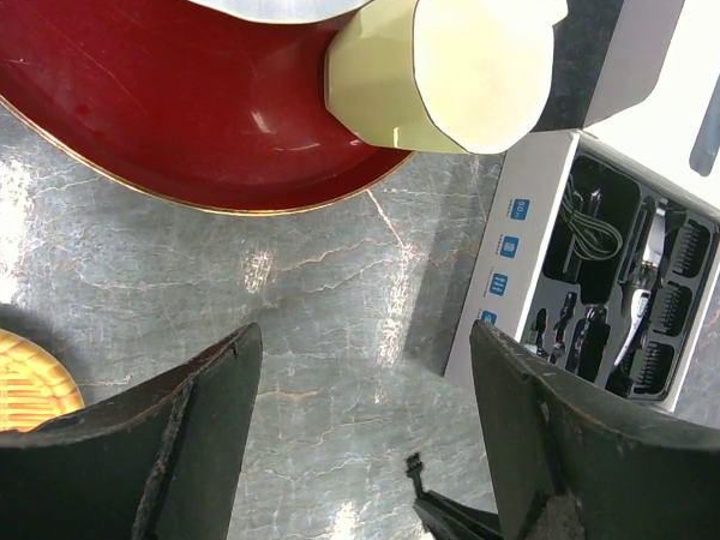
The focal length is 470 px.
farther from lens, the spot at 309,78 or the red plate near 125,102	spot at 309,78
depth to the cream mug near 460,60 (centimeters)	19.6
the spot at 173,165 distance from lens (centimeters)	25.2
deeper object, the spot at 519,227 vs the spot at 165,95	spot at 519,227
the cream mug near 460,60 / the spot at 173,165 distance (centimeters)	15.6
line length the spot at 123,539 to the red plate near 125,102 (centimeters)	22.4
